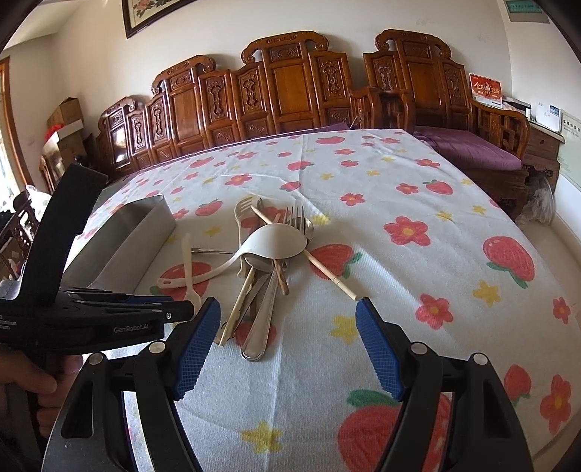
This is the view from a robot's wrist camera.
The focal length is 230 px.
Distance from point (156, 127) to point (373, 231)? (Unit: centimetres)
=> Roughly 168.8 centimetres.
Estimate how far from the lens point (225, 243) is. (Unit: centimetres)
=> Roughly 28.3 centimetres.
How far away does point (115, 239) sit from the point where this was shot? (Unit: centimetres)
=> Roughly 32.0 centimetres.
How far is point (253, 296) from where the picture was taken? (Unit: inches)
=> Roughly 7.9 inches.
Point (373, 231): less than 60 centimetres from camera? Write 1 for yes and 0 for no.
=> 1
